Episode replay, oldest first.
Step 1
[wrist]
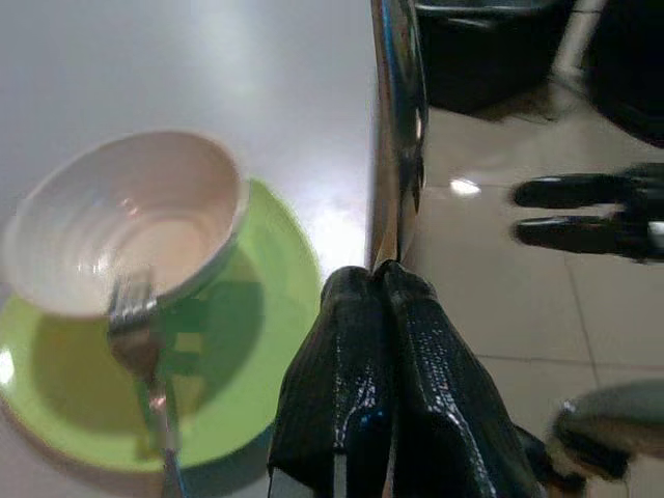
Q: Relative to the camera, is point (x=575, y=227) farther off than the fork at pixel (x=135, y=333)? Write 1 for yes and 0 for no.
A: 1
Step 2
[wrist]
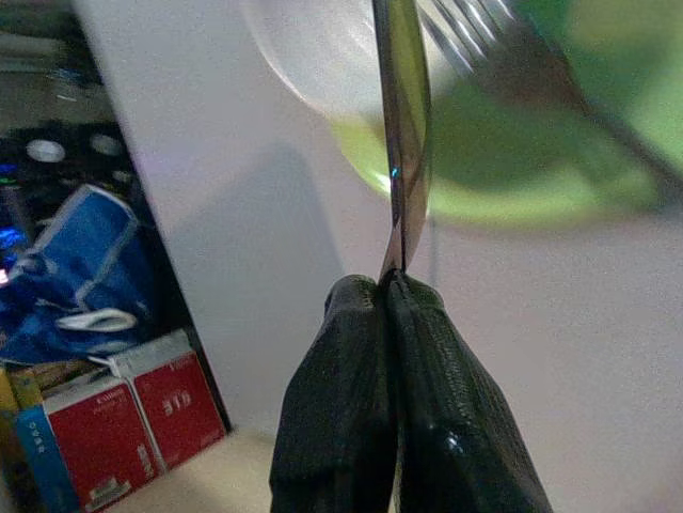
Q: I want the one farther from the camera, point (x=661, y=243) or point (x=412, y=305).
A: Point (x=661, y=243)
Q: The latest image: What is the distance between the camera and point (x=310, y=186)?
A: 32.7 cm
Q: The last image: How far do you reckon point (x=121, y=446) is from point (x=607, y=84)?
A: 69.1 cm
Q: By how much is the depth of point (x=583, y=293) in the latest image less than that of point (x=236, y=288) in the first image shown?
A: 10.9 cm
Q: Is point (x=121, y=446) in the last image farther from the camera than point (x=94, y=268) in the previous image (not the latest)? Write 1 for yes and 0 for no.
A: 1
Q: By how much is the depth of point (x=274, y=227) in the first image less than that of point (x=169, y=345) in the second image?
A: 34.9 cm
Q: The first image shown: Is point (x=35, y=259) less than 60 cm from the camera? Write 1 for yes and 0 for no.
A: 1
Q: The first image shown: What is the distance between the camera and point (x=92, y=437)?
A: 24.0 cm
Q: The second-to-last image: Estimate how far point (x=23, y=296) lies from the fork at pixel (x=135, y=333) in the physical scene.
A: 7.2 cm
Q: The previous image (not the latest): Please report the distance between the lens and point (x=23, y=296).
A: 23.5 cm
